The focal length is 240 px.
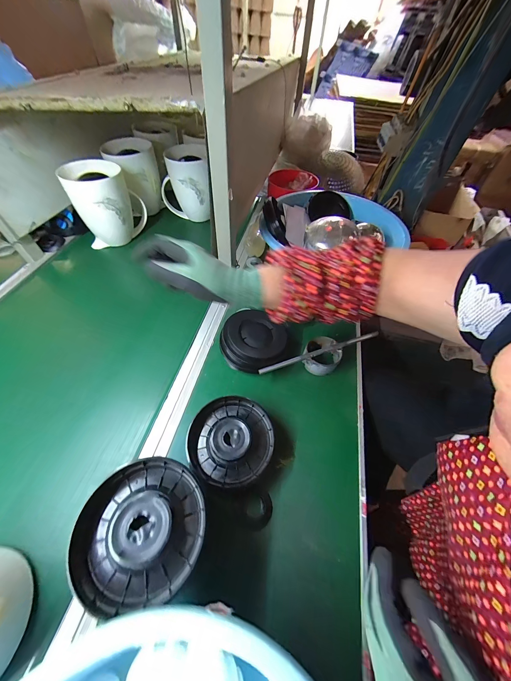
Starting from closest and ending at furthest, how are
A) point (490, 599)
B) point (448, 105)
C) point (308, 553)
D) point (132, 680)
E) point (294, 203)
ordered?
point (490, 599), point (132, 680), point (308, 553), point (448, 105), point (294, 203)

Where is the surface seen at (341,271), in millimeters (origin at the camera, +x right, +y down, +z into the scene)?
(112, -90, 317)

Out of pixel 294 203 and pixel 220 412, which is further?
pixel 294 203

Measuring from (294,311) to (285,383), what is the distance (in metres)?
0.220

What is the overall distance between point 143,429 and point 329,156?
1361 mm

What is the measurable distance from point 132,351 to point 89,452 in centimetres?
33.2

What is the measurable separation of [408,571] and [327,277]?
1.838ft

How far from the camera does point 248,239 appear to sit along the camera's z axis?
29.61 inches

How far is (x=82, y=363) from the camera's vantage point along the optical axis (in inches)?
30.48

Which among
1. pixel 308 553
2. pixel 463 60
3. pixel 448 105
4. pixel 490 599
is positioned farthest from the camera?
pixel 448 105

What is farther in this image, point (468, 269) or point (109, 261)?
point (109, 261)

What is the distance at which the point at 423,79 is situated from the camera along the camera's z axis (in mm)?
541

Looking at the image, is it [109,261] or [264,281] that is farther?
[109,261]

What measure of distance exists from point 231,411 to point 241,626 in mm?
263

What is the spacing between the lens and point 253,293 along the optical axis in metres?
0.335

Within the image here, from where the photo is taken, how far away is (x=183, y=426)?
18.28 inches

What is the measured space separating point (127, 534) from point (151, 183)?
37.22 inches

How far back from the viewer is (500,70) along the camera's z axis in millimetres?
441

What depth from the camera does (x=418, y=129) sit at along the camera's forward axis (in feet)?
1.870

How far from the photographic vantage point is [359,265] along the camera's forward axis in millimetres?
317

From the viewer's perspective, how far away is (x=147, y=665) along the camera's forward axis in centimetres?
26.1

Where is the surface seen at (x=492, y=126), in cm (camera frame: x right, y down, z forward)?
(68.1, -61.4, 69.9)

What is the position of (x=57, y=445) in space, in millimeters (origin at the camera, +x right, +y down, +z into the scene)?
(-537, 285, 661)
